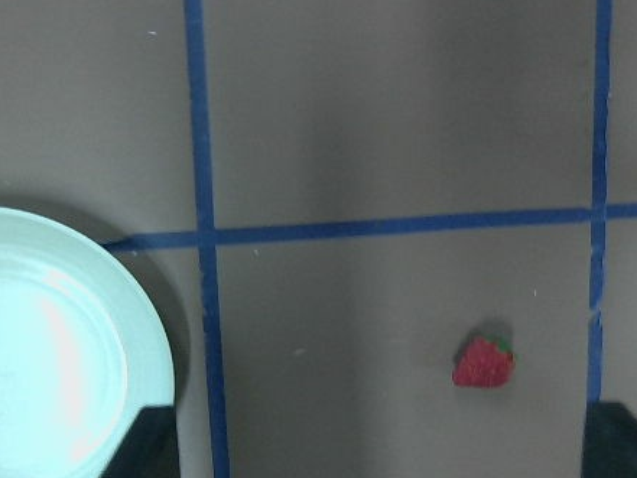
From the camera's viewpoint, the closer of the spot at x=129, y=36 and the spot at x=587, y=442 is the spot at x=587, y=442.
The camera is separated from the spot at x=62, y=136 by 37 cm.
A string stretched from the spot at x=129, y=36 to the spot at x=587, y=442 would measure 32 cm.
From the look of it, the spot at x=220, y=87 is 38 cm from the camera.
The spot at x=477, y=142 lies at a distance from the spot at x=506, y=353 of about 13 cm.
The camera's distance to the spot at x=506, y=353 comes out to 41 cm.
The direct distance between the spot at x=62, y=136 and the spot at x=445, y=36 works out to 22 cm.
